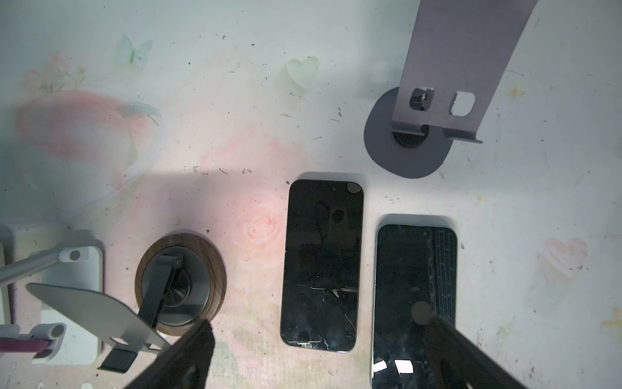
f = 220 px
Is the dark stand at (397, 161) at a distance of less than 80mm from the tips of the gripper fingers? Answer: No
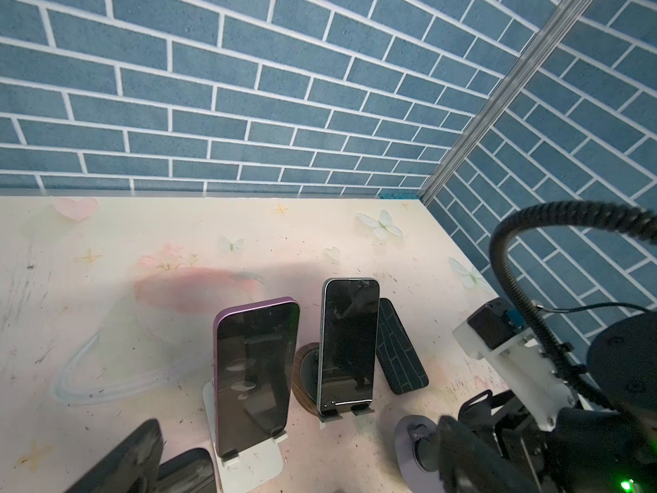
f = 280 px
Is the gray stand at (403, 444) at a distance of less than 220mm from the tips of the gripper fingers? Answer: No
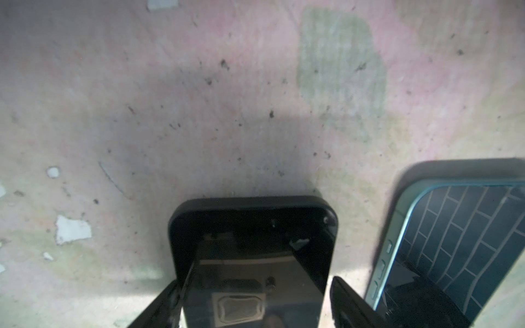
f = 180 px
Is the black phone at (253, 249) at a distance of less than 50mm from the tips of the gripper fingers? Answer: Yes
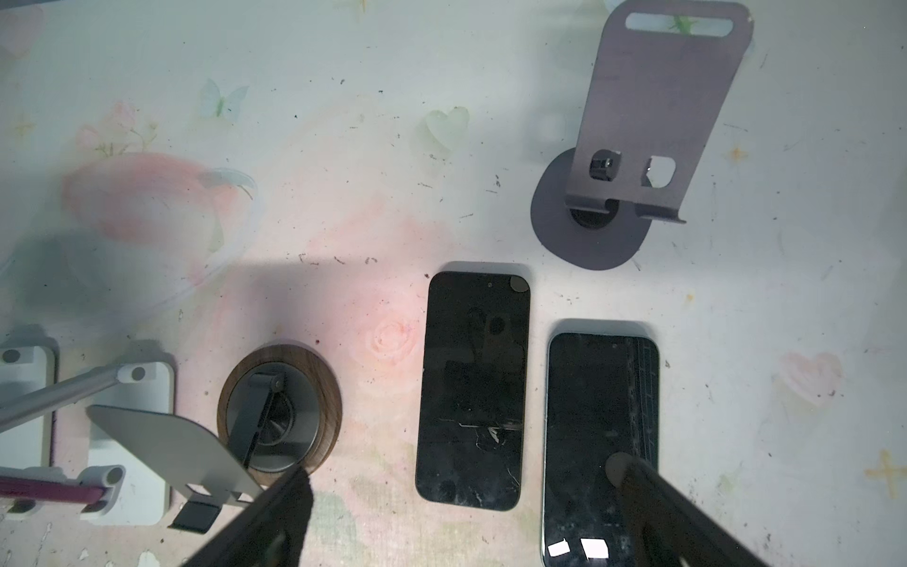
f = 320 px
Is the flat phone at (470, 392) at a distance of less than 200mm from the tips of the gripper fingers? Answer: Yes
